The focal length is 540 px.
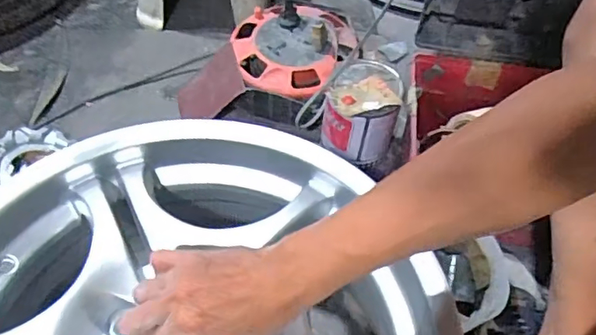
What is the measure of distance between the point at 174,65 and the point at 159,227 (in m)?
0.431

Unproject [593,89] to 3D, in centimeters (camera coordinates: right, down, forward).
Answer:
(16.9, -4.4, 30.8)

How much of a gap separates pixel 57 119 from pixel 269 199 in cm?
39.9

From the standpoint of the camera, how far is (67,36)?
2.927ft

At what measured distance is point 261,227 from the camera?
51.3 centimetres

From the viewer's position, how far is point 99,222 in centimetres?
50.8

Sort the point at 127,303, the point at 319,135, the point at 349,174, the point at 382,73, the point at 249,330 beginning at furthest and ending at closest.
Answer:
the point at 319,135 > the point at 382,73 > the point at 349,174 > the point at 127,303 > the point at 249,330

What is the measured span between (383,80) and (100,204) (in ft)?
1.297

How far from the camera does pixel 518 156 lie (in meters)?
0.332

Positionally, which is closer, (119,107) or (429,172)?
(429,172)

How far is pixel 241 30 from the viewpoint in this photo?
819 millimetres

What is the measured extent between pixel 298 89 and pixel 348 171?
262 millimetres

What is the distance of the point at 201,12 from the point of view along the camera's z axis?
3.229 ft

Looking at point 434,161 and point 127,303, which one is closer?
point 434,161

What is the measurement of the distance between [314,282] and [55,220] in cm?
29.9

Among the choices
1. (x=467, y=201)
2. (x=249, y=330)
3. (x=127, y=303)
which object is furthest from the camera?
(x=127, y=303)

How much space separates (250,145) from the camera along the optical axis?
565 millimetres

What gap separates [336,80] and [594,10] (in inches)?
13.07

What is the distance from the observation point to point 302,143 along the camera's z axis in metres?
0.556

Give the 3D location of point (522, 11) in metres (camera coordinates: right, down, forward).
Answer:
(0.283, -0.197, 0.678)

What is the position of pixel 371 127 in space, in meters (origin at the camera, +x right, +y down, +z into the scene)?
(0.099, -0.054, 0.722)

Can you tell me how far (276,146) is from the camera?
562 mm
